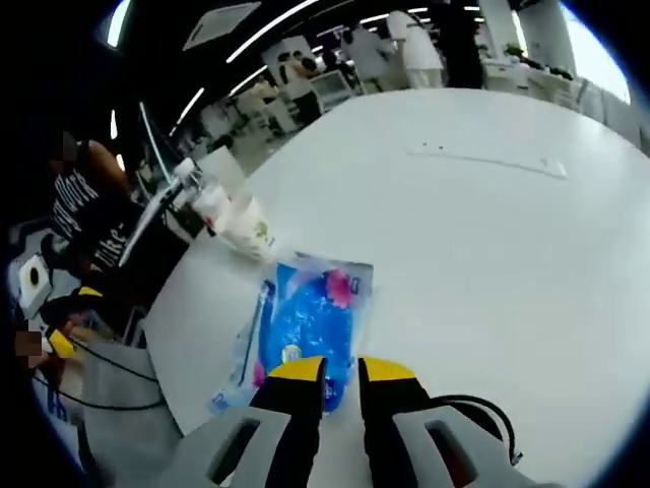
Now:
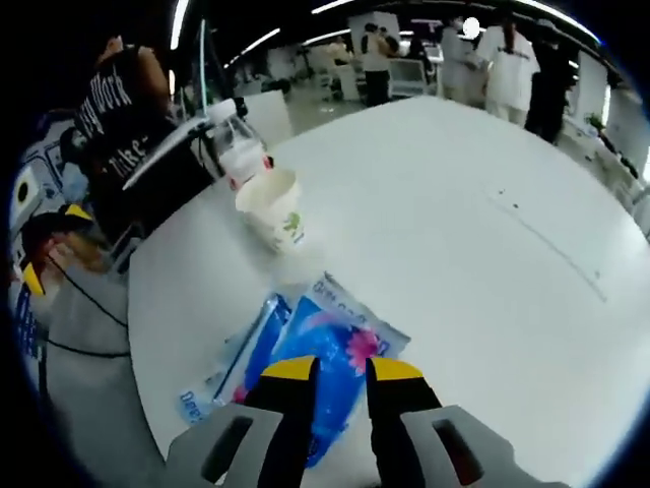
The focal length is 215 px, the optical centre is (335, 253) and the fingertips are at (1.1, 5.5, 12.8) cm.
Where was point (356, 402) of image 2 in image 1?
[353, 334]
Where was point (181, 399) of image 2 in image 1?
[213, 402]
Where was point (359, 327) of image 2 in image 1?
[328, 271]
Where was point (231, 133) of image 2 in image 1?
[196, 185]
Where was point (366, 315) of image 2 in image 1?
[333, 264]
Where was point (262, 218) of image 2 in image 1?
[237, 232]
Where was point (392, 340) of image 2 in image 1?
[360, 273]
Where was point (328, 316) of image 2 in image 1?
[305, 274]
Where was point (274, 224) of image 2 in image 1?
[247, 234]
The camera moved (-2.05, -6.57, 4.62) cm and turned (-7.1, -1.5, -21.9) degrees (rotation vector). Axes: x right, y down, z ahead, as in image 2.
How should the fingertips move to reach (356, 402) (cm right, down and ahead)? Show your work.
Match in image 1: (353, 334)
Lens distortion: too large to triangulate
Depth ≈ 14.0 cm
Right of the camera ≈ 1.7 cm
Down from the camera ≈ 11.7 cm
From the fingertips = (right, down, depth) - fingertips = (1.7, 11.7, 14.0) - (1.1, 5.5, 12.8) = (0.6, 6.2, 1.2) cm
Is that point where the fingertips would close? no
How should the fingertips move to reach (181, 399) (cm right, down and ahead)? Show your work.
Match in image 1: (213, 402)
Lens distortion: too large to triangulate
Depth ≈ 13.5 cm
Right of the camera ≈ -15.4 cm
Down from the camera ≈ 14.5 cm
From the fingertips = (right, down, depth) - fingertips = (-15.4, 14.5, 13.5) - (1.1, 5.5, 12.8) = (-16.5, 9.0, 0.7) cm
Is that point where the fingertips would close? no
